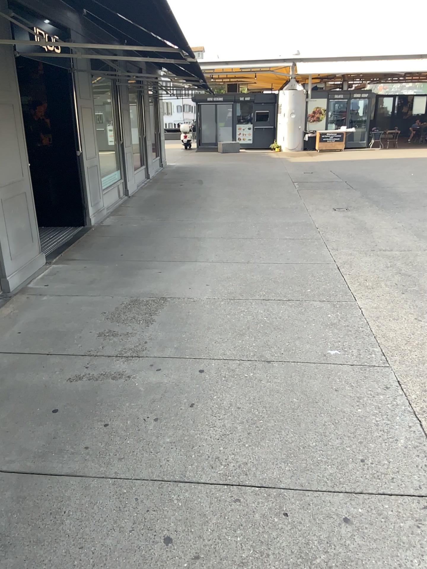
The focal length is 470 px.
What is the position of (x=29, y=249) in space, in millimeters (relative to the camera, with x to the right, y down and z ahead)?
(-1837, -293, 4746)

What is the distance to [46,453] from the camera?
7.59 feet

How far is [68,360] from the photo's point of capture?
3227 millimetres

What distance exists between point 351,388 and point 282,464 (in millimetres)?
830

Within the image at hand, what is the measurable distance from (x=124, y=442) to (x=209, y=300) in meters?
2.00

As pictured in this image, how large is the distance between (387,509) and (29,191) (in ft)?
14.1

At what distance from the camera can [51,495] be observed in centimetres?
205

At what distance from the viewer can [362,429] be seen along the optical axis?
2477mm

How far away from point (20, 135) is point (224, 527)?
13.7 feet

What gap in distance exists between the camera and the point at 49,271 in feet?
16.3

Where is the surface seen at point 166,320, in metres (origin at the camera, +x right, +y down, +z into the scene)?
(-0.37, 0.34, 3.85)

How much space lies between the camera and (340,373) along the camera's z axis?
3.03 metres

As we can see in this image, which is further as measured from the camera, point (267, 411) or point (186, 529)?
point (267, 411)

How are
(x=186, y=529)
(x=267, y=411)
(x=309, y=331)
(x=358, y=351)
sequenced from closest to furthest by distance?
(x=186, y=529)
(x=267, y=411)
(x=358, y=351)
(x=309, y=331)

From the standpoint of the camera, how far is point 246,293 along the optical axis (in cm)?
436

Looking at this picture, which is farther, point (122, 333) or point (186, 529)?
point (122, 333)

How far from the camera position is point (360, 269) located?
4.97 metres

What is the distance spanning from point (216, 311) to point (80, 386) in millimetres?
1449

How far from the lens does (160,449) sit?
2.33 metres

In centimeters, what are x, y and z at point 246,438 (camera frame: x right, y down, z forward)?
(17, 81, 242)

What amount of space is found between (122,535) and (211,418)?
0.84 meters

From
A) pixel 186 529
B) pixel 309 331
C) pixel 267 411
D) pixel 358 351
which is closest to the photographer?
pixel 186 529
